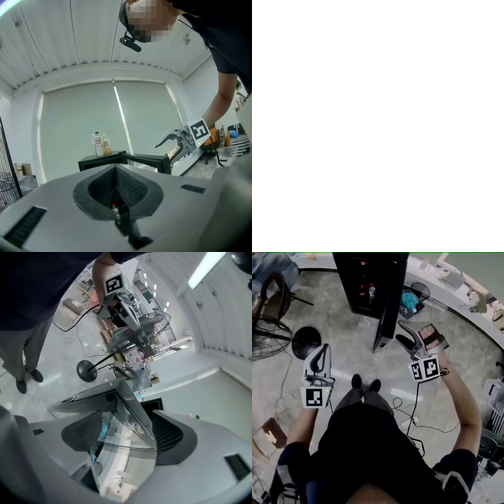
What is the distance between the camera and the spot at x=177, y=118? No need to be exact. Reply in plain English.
Looking through the camera, the spot at x=177, y=118 is about 2.0 m away.
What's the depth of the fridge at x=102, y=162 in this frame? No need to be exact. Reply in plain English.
The scene depth at the fridge at x=102, y=162 is 0.5 m.
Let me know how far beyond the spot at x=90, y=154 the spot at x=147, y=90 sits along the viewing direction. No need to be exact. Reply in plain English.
How much farther the spot at x=147, y=90 is than the spot at x=90, y=154 from the camera: 0.8 m.
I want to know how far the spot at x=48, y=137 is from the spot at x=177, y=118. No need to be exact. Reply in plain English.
The spot at x=177, y=118 lies at a distance from the spot at x=48, y=137 of about 3.1 m.
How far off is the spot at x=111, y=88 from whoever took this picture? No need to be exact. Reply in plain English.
In camera coordinates, the spot at x=111, y=88 has a depth of 1.6 m.
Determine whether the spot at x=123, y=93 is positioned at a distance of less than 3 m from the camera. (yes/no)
yes
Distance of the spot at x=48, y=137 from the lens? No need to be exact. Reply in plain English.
From the viewpoint of this photo, the spot at x=48, y=137 is 0.9 m away.
